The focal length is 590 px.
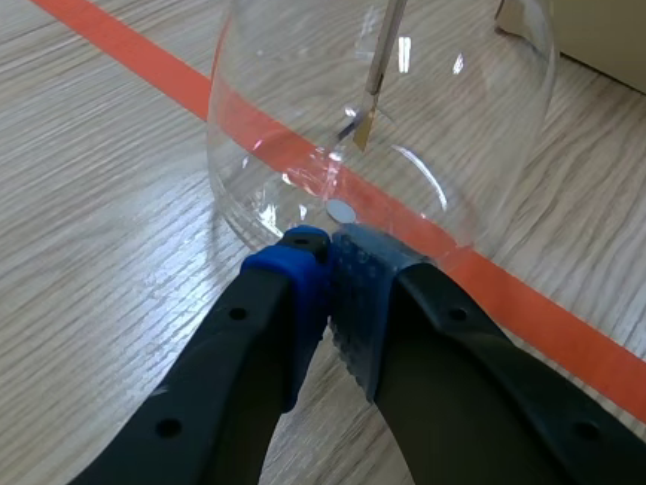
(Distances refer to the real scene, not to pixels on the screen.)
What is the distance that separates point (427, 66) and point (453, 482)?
91mm

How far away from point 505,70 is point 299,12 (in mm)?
53

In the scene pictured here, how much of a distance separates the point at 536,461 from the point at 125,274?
5.35 inches

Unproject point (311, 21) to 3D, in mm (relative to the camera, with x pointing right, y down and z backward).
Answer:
(-3, -51, -133)

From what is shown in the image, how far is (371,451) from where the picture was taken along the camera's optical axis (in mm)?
152

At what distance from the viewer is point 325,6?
13.1cm

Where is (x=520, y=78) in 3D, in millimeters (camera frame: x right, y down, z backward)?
(49, -41, -149)

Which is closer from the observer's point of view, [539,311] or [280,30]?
[280,30]

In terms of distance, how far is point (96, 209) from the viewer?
0.19m

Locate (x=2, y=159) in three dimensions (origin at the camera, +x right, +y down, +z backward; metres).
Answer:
(-0.112, -0.029, -0.196)

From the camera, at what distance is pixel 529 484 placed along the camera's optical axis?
71 mm

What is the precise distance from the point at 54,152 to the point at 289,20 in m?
0.11

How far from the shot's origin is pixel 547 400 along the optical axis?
2.92 inches

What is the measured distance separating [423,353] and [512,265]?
115 millimetres

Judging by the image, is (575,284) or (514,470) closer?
(514,470)

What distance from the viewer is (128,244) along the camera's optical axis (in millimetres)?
182

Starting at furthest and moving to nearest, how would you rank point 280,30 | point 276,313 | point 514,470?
point 280,30 > point 276,313 > point 514,470

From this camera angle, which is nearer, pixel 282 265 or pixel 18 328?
pixel 282 265

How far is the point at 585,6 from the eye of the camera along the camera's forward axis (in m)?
0.27

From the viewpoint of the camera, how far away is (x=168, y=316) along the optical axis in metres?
0.17

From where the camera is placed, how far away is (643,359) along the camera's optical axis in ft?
0.60

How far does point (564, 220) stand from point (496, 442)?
0.516 ft

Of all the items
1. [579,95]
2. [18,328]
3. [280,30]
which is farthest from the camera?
[579,95]
